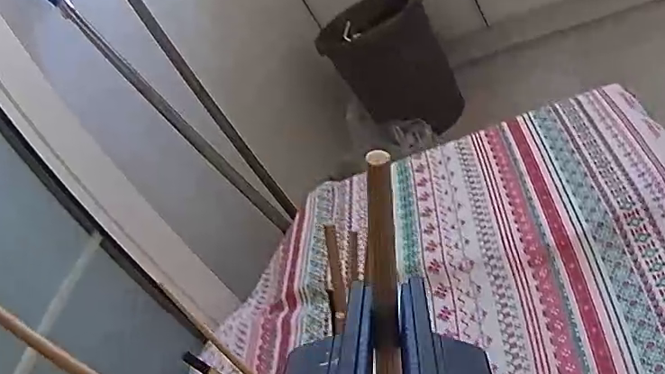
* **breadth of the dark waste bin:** 21 cm.
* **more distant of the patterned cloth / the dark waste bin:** The dark waste bin.
